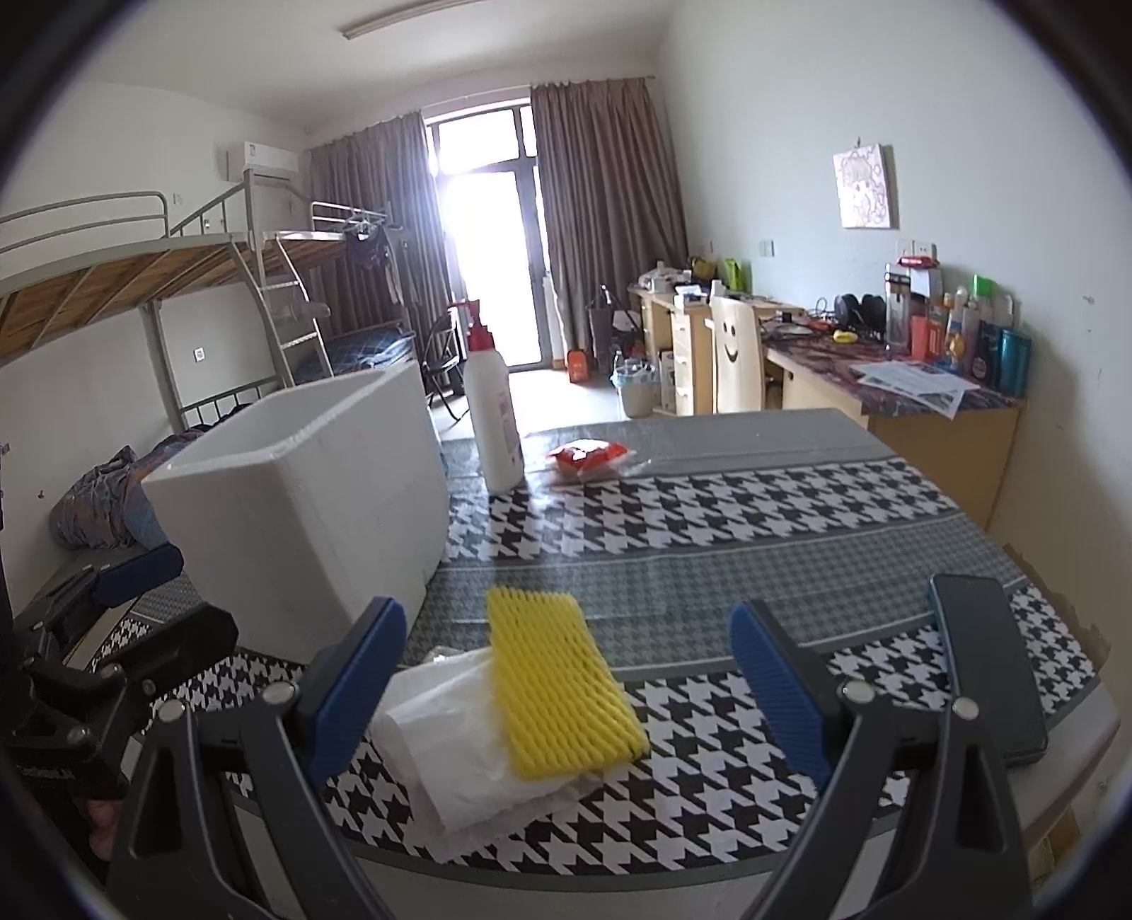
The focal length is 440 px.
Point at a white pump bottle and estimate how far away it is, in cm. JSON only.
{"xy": [493, 418], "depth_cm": 41.1}
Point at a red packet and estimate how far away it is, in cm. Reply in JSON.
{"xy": [586, 456], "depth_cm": 44.7}
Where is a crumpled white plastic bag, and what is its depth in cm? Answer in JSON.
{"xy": [453, 750], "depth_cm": 15.0}
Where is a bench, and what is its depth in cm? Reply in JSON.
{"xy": [813, 558], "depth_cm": 29.6}
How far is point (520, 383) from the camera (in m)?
3.640
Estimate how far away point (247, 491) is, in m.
0.178
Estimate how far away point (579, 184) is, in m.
3.071
